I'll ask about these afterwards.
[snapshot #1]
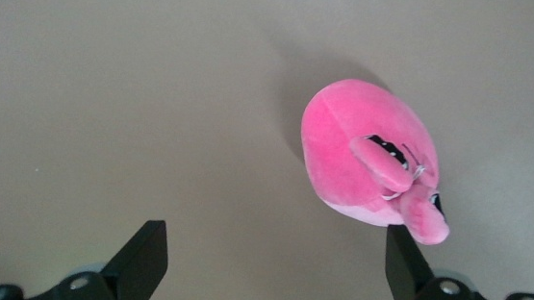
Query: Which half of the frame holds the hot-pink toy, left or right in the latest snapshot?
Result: Right
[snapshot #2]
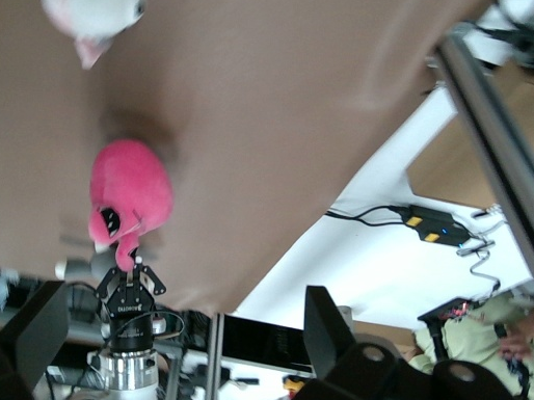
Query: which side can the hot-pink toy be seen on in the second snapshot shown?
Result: Left
